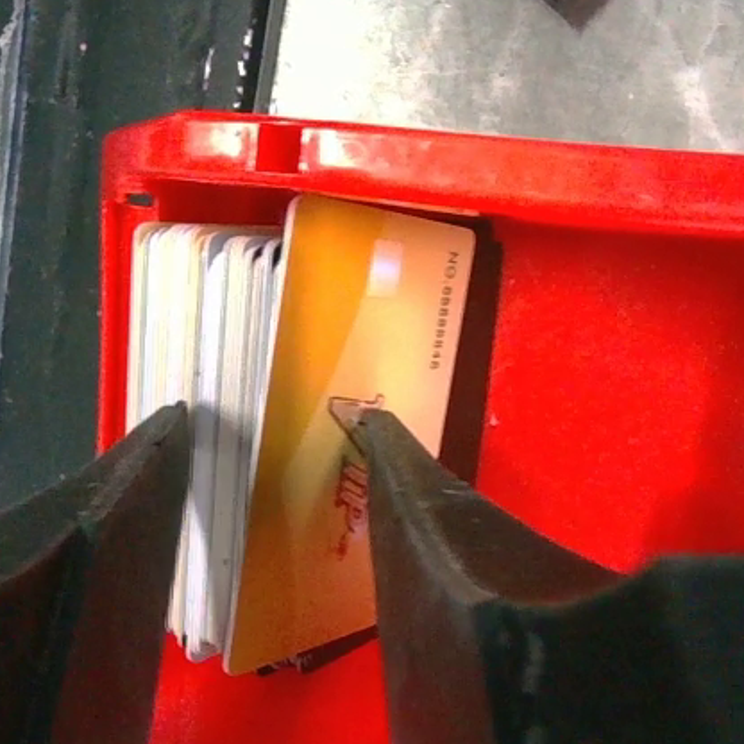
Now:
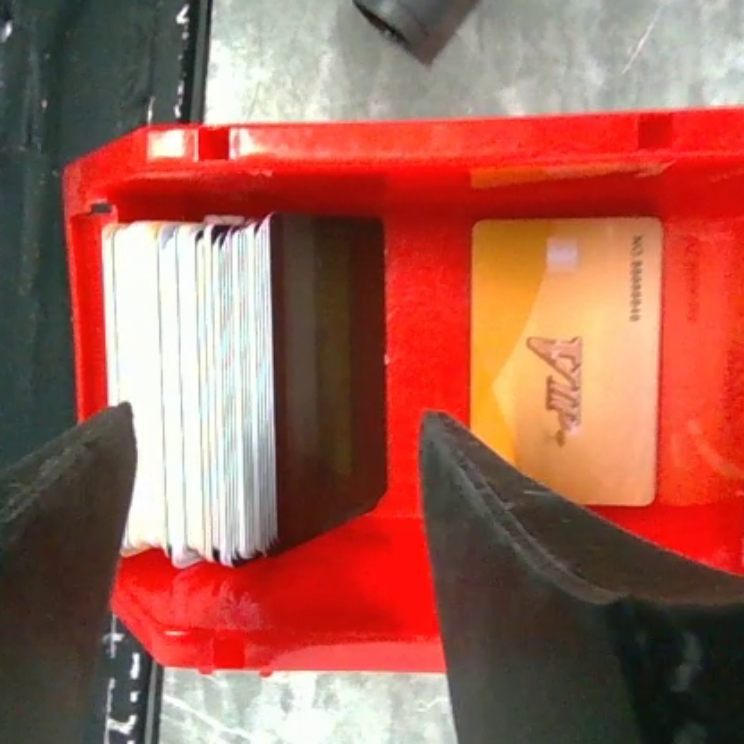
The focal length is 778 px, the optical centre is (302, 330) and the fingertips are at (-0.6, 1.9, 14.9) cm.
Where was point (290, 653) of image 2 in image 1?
out of view
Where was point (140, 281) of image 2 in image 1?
[174, 303]
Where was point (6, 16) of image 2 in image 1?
out of view
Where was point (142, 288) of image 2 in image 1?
[176, 312]
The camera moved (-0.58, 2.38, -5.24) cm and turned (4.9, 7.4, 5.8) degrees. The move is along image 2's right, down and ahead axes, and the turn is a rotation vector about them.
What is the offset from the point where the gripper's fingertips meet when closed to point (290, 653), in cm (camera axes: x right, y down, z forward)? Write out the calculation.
Same point in image 1: out of view, so can't triangulate
Estimated depth ≈ 17.3 cm
Right of the camera = (x - centre x) * depth / focal length = (290 - 302) * 17.3 / 778 = -0.3 cm
Down from the camera = (y - centre y) * depth / focal length = (653 - 330) * 17.3 / 778 = 7.2 cm
Offset = (right, down, depth) - fingertips = (-0.3, 7.2, 17.3) - (-0.6, 1.9, 14.9) = (0.3, 5.3, 2.4) cm
Between the fingers? no
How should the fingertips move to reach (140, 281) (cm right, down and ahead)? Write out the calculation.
Same point in image 1: (174, 303)
Lens distortion: small
Without the rotation = (174, 303) rotated by (-4.9, -7.4, -5.8) degrees = (69, 388)
Disparity in y = 388 - 281 = 107 px
Pixels from centre = 388 - 330 = 58 px
Depth = (focal length * move down - pixels from centre * move ahead) / disparity = (778 * 2.38 - 58 * (-5.24)) / 107 = (1851.64 - (-303.92)) / 107 = 2155.56 / 107 = 20.1 cm
Right of the camera = (x - centre x) * depth / focal length = (140 - 302) * 20.1 / 778 = -4.2 cm
Down from the camera = (y - centre y) * depth / focal length = (281 - 330) * 20.1 / 778 = -1.3 cm
Offset = (right, down, depth) - fingertips = (-4.2, -1.3, 20.1) - (-0.6, 1.9, 14.9) = (-3.6, -3.2, 5.2) cm
Between the fingers? no
